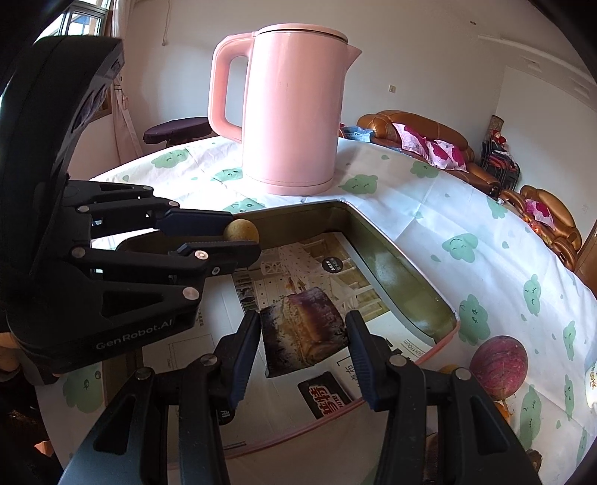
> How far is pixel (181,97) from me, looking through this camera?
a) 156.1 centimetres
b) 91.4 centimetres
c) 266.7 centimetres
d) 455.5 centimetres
a
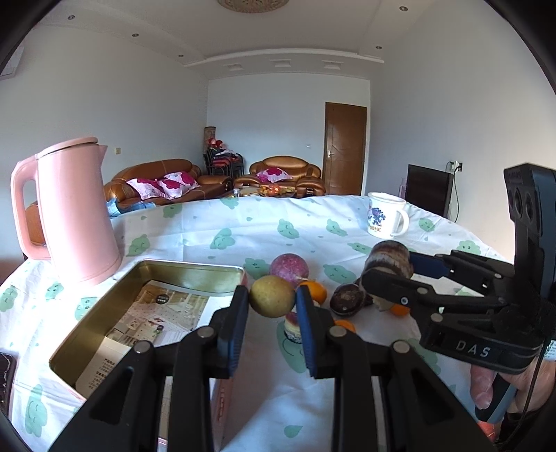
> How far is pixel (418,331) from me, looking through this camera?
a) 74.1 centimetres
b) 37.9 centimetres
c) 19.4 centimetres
c
